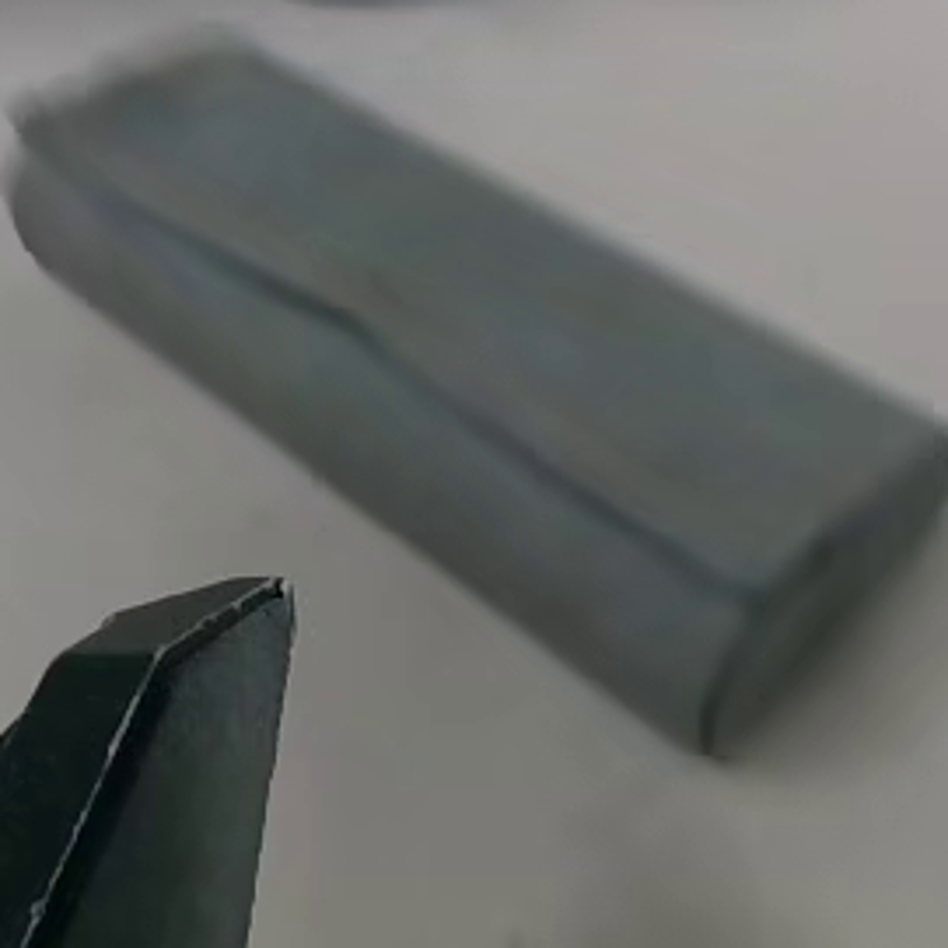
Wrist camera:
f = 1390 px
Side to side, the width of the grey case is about 5.1 centimetres.
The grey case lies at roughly 16.7 centimetres from the camera.
